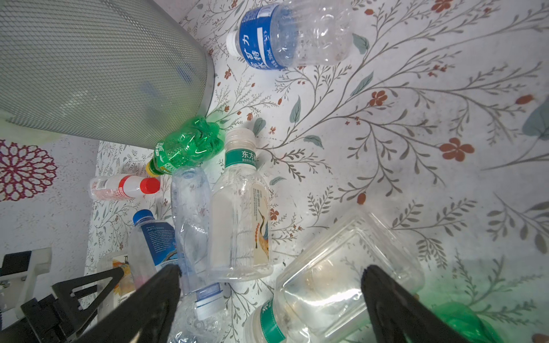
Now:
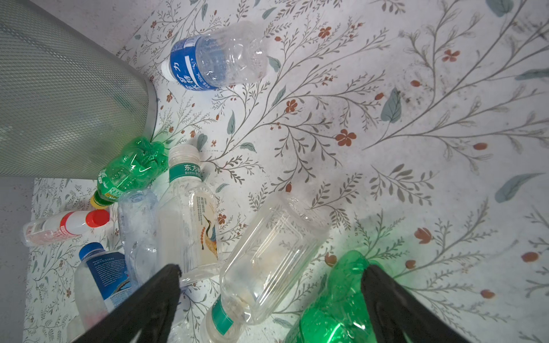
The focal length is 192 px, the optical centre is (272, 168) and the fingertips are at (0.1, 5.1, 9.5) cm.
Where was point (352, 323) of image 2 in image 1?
out of view
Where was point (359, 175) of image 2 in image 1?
[471, 203]
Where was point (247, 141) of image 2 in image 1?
[313, 134]
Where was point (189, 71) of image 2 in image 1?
[259, 46]
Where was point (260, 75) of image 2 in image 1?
[339, 57]
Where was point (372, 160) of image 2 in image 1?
[497, 186]
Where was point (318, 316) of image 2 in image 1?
out of view
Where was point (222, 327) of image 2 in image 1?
[270, 336]
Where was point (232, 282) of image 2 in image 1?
[289, 293]
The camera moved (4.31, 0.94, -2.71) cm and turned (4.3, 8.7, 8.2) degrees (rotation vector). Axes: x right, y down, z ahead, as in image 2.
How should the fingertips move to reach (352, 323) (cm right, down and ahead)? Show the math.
Match in image 1: out of view, so can't triangulate
Depth ~ 12.9 cm
Right of the camera ~ 5.4 cm
Down from the camera ~ 9.8 cm
Offset = (right, down, depth) - fingertips = (5.4, 9.8, 12.9) - (0.1, 5.1, 9.5) = (5.3, 4.7, 3.4) cm
Would closing now pinch that exact spot? no
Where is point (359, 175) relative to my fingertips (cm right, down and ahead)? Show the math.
Match in image 1: (471, 203)
Lens distortion: small
Without the rotation = (471, 203) rotated by (-4.3, -8.7, -8.2) degrees = (423, 189)
Parallax in x = 423 - 359 = 64 px
Pixels from centre = 423 - 272 = 151 px
Depth = (focal length * move right - pixels from centre * move ahead) / parallax = (192 * 4.31 - 151 * (-2.71)) / 64 = (827.52 - (-409.21)) / 64 = 1236.73 / 64 = 19.3 cm
Right of the camera = (x - centre x) * depth / focal length = (359 - 272) * 19.3 / 192 = 8.7 cm
Down from the camera = (y - centre y) * depth / focal length = (175 - 168) * 19.3 / 192 = 0.7 cm
Offset = (right, down, depth) - fingertips = (8.7, 0.7, 19.3) - (0.1, 5.1, 9.5) = (8.6, -4.4, 9.8) cm
Would closing now pinch that exact spot? no
